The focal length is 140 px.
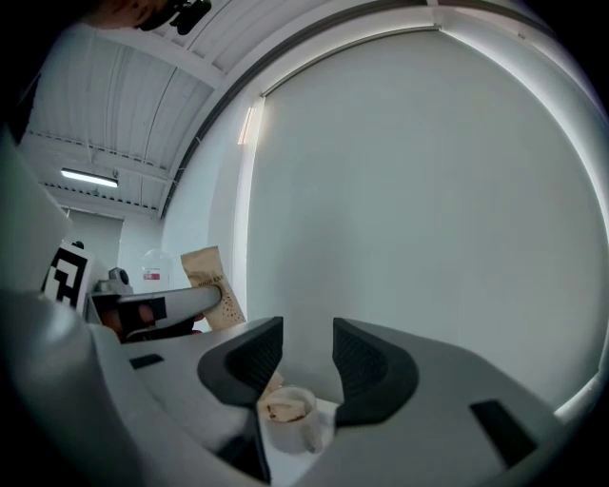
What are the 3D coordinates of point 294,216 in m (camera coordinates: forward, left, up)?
(0.481, 0.038, 0.095)

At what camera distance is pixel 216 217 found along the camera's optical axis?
0.544 m

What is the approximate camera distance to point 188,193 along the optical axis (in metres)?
1.032

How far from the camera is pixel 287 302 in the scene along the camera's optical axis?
17.42 inches

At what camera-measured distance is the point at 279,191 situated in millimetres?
545

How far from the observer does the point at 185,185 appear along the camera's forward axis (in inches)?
49.95

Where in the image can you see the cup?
(287, 419)

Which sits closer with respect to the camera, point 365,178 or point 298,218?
point 365,178

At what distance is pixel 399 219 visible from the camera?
1.013ft

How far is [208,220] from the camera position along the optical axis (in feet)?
1.747

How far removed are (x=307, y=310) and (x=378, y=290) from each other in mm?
207

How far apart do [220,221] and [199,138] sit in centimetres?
174.2

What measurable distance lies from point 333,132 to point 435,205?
0.424m

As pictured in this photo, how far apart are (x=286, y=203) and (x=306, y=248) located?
196 mm

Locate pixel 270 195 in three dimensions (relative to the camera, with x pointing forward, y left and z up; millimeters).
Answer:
(571, 145, 203)

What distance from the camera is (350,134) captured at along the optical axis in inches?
16.14

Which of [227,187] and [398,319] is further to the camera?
[227,187]

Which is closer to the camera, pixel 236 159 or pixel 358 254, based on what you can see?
pixel 358 254
